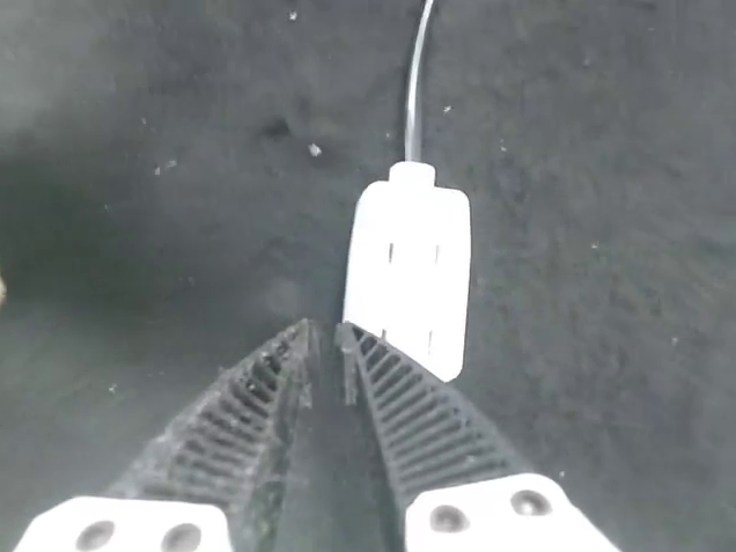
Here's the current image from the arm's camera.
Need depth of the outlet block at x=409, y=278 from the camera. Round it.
15 cm
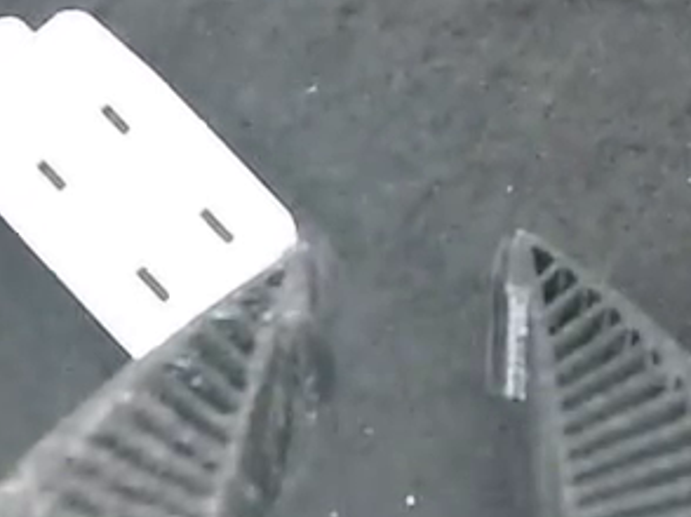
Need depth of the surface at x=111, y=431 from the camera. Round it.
10 cm
